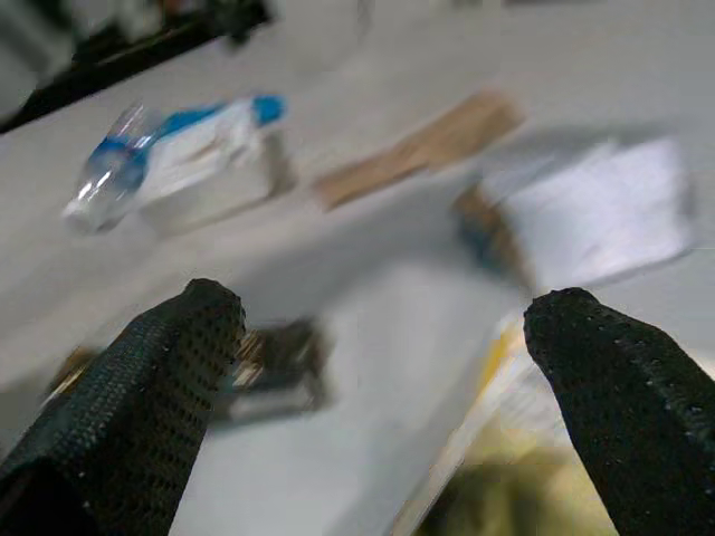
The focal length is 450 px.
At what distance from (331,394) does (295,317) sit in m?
0.050

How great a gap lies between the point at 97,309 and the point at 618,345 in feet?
0.959

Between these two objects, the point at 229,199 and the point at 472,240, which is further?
the point at 229,199

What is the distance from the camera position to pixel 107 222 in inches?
14.84

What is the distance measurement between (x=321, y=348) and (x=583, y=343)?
14.3 centimetres

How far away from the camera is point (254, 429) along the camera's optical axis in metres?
0.191

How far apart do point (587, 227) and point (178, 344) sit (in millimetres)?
204

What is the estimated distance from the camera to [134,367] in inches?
2.52

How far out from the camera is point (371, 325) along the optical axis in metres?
0.209

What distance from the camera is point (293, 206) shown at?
0.317 m

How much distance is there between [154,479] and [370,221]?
0.216 m

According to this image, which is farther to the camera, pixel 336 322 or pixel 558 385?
pixel 336 322

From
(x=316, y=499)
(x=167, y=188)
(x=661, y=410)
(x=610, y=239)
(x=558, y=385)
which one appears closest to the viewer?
(x=661, y=410)

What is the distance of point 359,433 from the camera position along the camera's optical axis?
0.572 feet

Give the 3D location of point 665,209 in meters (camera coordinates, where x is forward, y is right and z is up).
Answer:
(0.213, 0.146, 0.026)

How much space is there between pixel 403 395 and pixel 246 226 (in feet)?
0.598

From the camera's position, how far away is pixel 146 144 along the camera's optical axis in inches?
17.32

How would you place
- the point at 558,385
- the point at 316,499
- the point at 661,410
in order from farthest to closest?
the point at 316,499
the point at 558,385
the point at 661,410

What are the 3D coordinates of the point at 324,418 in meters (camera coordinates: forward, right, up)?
(0.185, -0.012, -0.062)

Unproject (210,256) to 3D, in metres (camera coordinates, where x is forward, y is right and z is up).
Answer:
(0.297, -0.094, 0.005)

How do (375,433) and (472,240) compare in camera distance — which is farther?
(472,240)

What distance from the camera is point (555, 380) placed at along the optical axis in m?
0.091

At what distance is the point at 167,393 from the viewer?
68 millimetres
